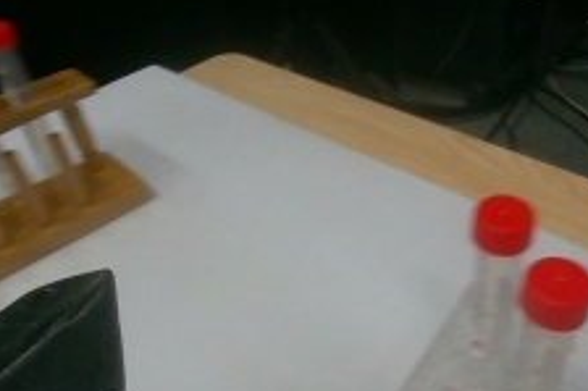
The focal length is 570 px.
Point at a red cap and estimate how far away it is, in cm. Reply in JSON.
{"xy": [560, 287], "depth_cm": 16.0}
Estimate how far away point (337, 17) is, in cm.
154.7
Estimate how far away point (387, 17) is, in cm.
147.1
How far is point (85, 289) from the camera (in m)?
0.080
